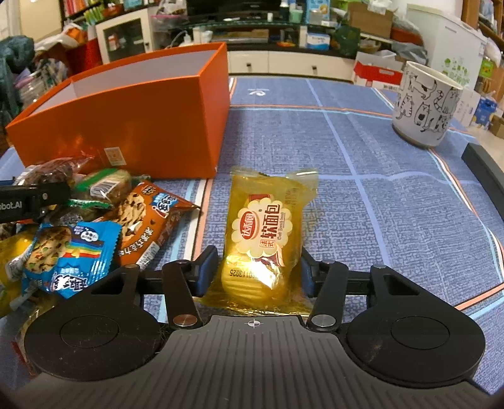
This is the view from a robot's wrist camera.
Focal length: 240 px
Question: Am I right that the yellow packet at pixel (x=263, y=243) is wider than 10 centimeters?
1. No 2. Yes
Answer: 1

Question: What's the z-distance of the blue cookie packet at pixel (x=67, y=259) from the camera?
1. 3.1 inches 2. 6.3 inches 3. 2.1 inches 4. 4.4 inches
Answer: 4

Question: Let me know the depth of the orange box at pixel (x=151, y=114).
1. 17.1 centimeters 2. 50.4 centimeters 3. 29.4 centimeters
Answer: 1

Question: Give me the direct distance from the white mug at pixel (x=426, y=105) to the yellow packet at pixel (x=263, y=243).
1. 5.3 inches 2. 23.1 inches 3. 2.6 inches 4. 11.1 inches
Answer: 4

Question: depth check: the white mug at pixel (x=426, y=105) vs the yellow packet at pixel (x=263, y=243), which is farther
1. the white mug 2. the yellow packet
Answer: 1

